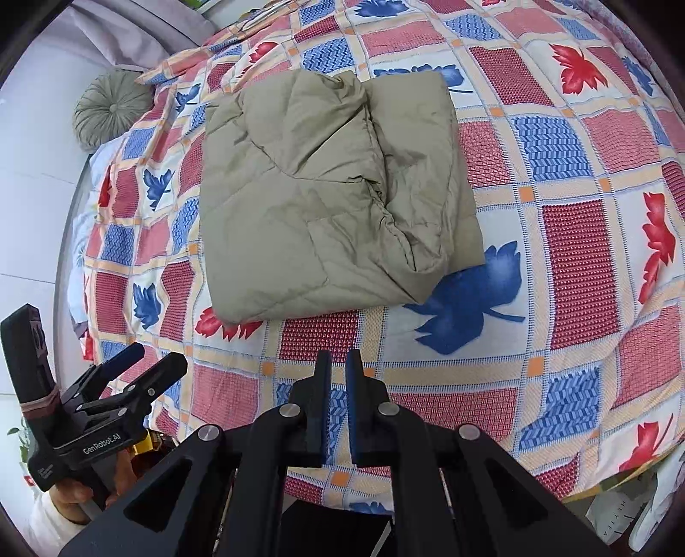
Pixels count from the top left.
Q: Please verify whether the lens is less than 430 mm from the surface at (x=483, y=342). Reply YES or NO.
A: YES
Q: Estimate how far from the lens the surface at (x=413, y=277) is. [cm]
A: 16.6
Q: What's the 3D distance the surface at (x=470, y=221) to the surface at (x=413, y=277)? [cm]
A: 10.3
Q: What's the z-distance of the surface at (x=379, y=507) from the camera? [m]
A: 0.212
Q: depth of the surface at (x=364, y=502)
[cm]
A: 21.8
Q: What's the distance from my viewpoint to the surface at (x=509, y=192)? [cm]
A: 22.2
